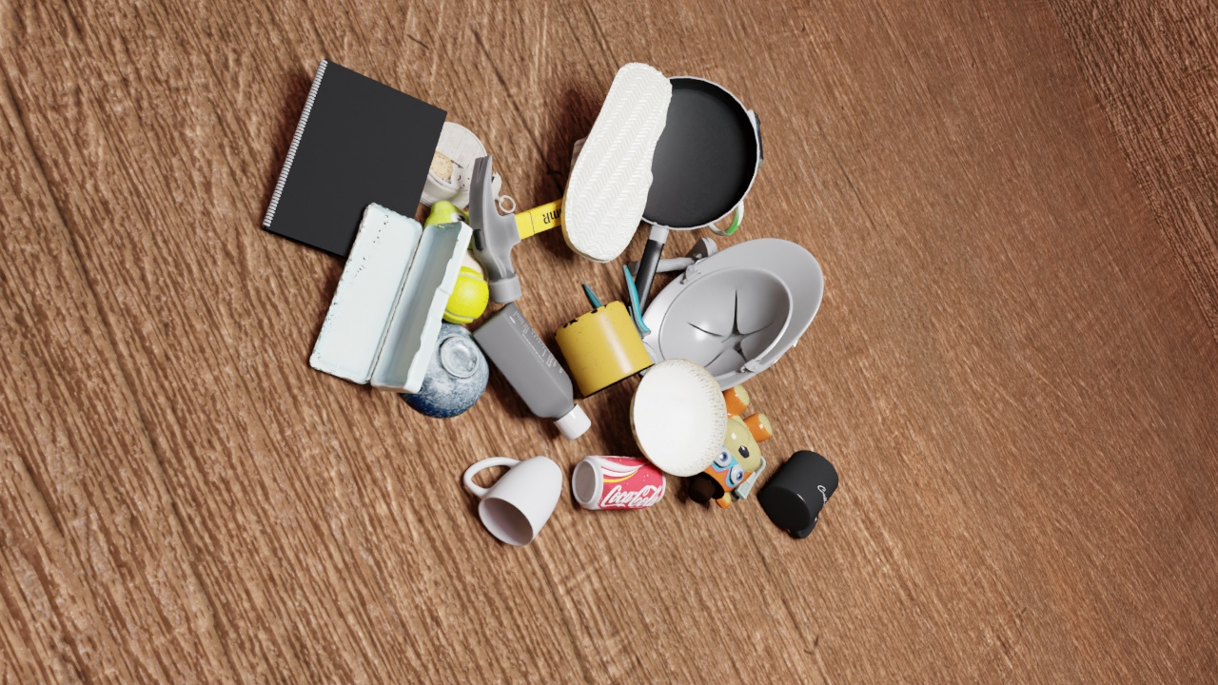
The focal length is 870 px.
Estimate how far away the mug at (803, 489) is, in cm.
124.1
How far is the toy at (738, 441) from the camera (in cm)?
117.1
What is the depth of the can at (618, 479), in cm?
106.7
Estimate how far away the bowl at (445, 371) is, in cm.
98.3
